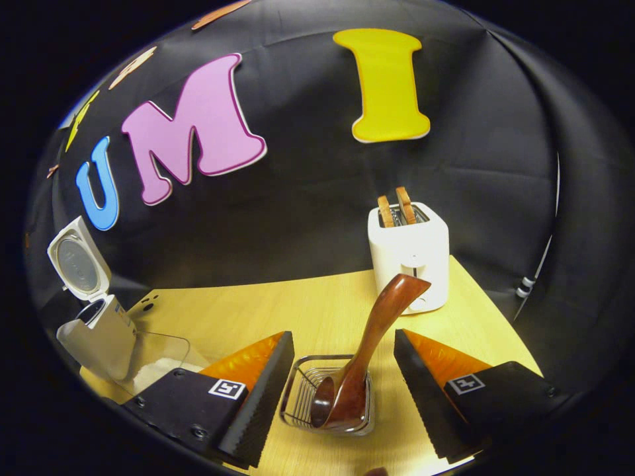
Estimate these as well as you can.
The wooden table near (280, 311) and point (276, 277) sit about 13.6 cm from each other.
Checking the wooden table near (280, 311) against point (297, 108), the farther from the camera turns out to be the wooden table near (280, 311).
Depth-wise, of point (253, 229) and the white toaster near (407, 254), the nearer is the white toaster near (407, 254).
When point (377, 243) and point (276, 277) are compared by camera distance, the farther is point (276, 277).
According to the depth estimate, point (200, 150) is 33.2 cm from the camera.
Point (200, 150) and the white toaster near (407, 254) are 41.5 cm apart.
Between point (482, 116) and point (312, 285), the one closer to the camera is point (482, 116).
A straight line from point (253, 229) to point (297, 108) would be 30.1 cm long.
